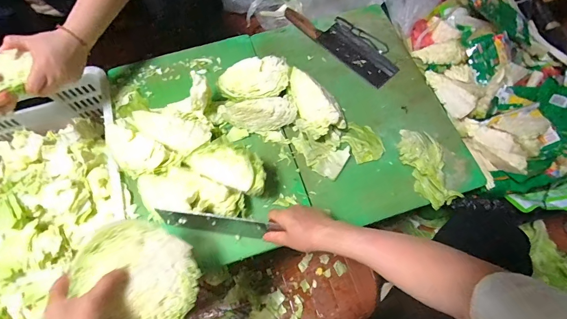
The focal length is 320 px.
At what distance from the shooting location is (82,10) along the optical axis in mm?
645

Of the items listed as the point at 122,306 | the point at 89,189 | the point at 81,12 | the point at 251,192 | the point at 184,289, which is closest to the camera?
the point at 122,306

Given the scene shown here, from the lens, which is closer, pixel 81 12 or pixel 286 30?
pixel 81 12

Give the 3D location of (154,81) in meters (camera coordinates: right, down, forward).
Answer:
(-0.314, -0.190, 0.804)

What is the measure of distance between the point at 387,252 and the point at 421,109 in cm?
43.7

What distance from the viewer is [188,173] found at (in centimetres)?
60.1

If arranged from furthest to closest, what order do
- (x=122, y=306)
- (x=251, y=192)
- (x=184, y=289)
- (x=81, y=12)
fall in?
(x=81, y=12) → (x=251, y=192) → (x=184, y=289) → (x=122, y=306)

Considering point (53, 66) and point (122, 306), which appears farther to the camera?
point (53, 66)

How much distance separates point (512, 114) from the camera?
2.439 ft

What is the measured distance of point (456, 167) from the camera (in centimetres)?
67.6

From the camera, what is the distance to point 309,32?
82.8 centimetres

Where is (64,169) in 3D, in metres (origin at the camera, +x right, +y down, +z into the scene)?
(-0.523, 0.023, 0.785)

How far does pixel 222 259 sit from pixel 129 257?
19.7cm

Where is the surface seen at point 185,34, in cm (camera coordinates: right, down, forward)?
(-28.8, -36.9, 97.3)

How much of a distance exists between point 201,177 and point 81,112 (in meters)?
0.535

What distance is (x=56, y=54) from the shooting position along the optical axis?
61.8 centimetres

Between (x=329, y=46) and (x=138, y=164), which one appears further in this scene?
(x=329, y=46)

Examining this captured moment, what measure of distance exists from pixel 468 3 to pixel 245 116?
65.6 cm

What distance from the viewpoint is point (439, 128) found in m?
0.707

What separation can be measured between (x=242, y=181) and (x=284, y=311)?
0.448 meters

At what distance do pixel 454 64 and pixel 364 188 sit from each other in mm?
407

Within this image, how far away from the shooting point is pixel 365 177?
2.189ft

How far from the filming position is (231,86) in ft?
2.348
